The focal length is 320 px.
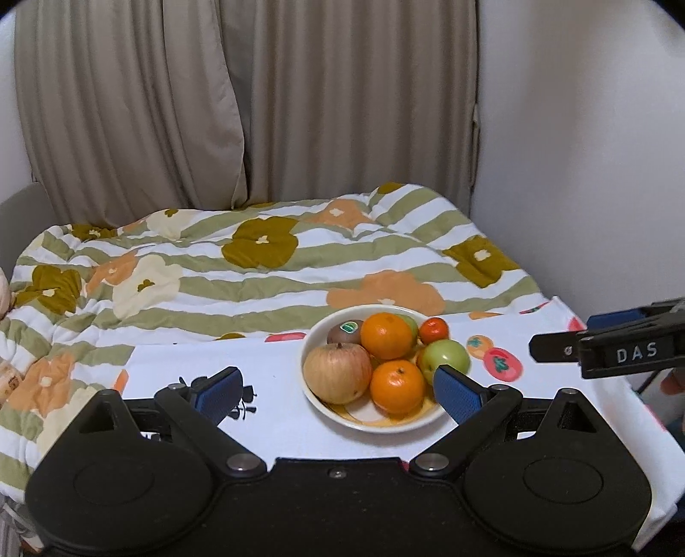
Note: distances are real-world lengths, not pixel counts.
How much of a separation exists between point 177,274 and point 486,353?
840mm

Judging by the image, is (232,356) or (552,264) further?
(552,264)

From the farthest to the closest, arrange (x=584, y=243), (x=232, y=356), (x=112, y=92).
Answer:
(x=112, y=92), (x=584, y=243), (x=232, y=356)

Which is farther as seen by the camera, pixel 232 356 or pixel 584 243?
pixel 584 243

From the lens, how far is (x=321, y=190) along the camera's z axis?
1.37 m

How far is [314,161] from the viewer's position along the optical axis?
4.214 ft

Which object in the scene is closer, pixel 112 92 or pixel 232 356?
pixel 232 356

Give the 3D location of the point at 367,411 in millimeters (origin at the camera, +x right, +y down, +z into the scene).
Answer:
(34, 127, 340)

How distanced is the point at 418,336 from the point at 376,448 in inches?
5.89

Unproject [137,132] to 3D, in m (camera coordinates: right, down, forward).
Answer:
(-0.832, -0.689, 1.007)

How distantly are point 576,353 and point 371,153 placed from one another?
1.32 meters

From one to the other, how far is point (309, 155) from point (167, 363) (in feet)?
3.64

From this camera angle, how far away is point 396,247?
907 mm

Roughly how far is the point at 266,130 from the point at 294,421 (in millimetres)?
1140

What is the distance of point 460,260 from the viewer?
92.3 cm

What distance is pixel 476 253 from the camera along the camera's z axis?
91.1 centimetres

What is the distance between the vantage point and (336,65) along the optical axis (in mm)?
1028

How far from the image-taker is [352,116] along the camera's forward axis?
1180mm

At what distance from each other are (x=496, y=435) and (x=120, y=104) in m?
1.51

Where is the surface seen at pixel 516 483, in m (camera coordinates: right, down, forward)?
(0.036, 0.037, 0.049)

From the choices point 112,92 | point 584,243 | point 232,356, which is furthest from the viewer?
point 112,92

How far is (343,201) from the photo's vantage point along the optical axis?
123.9 cm

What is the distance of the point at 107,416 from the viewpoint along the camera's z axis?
76 mm
